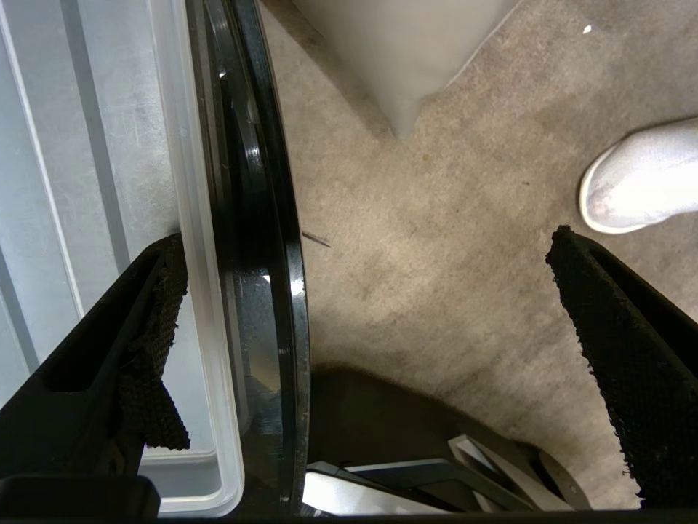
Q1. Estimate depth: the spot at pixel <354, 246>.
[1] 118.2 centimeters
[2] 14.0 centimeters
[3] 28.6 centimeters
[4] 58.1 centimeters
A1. [4] 58.1 centimeters

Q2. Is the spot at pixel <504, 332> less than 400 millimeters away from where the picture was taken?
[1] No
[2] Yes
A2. [1] No

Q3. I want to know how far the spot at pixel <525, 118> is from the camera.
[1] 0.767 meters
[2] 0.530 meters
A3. [2] 0.530 meters

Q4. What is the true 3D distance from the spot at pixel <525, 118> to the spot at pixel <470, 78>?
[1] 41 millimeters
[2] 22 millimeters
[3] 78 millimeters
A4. [3] 78 millimeters

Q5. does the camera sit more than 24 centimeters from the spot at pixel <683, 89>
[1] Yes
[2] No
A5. [1] Yes

